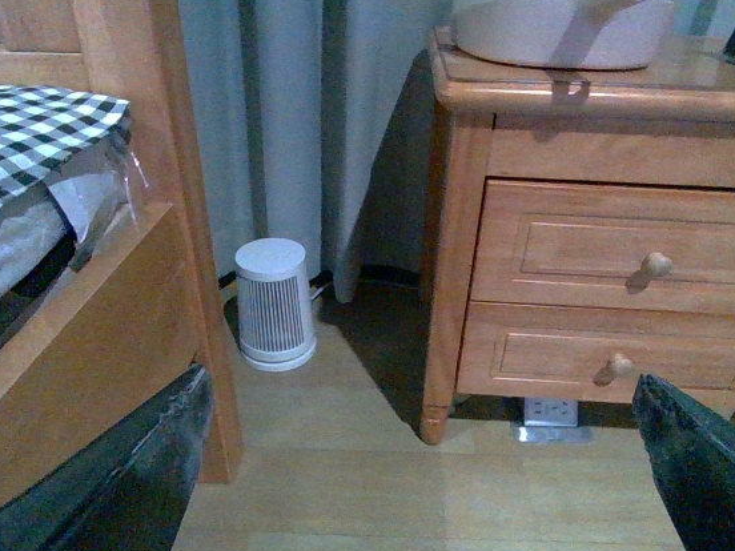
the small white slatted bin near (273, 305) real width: 0.120 m
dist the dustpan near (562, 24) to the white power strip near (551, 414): 0.540 m
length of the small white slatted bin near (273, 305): 0.226 m
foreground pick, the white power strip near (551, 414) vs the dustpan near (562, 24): the dustpan
